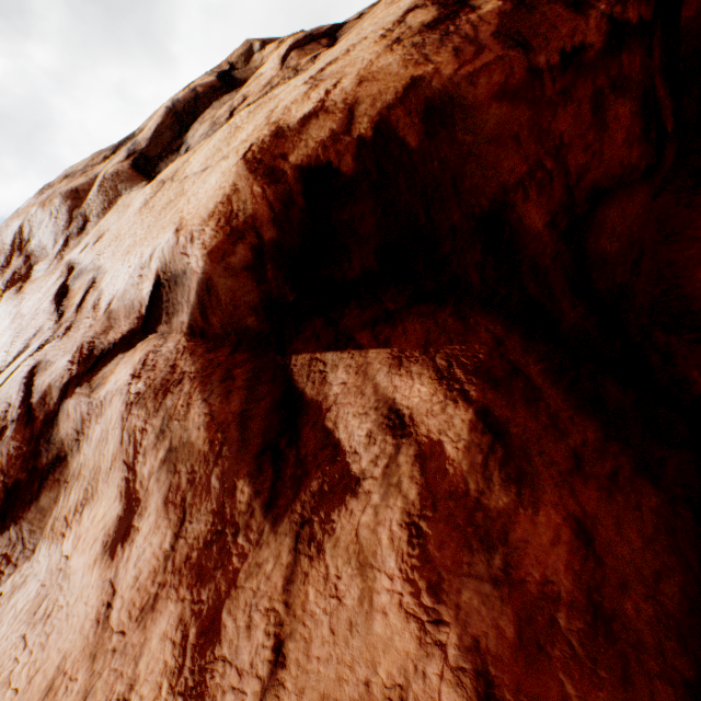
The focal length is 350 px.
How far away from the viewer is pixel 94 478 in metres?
3.13

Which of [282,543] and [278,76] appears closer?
[282,543]

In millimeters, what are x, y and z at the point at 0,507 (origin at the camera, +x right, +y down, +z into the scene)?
(-3563, 1600, 3568)

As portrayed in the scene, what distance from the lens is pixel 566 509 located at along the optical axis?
2021 mm

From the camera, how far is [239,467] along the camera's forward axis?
2.52 m

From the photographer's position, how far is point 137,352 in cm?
356

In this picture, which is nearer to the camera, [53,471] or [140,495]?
[140,495]

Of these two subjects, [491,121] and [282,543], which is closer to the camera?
[282,543]

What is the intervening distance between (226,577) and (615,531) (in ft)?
7.67

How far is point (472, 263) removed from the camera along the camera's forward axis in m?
3.35

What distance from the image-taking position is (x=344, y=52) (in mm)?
4031

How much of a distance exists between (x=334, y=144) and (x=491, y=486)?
3.12 meters

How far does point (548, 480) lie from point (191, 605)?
2316 mm

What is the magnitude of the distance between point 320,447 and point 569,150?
347cm

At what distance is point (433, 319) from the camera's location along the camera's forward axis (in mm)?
3117

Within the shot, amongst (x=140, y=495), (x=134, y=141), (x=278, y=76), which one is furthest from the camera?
(x=134, y=141)

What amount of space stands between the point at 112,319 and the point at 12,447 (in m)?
1.61

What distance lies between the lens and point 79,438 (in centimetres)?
349

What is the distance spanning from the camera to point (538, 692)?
155 cm

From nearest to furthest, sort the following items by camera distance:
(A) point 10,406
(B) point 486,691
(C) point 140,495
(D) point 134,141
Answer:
(B) point 486,691 < (C) point 140,495 < (A) point 10,406 < (D) point 134,141

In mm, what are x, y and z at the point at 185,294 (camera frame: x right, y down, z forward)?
(-1596, -546, 3395)

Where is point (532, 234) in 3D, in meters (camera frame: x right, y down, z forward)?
(1.67, -1.06, 3.21)

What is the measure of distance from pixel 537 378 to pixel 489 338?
46cm
